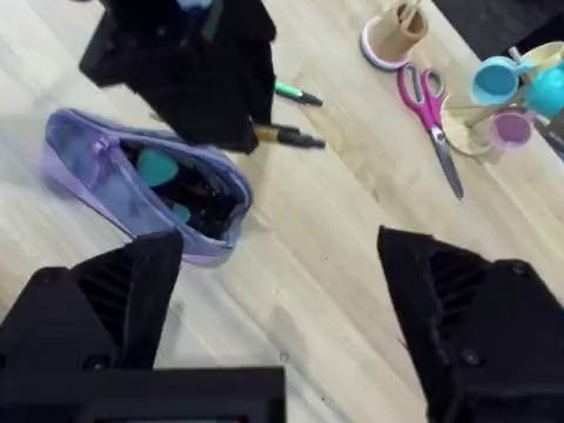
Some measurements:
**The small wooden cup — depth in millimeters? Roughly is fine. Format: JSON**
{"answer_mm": 571}

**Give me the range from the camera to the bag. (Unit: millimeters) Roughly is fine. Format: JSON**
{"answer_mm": 385}

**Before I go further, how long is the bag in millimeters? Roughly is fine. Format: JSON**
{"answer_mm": 212}

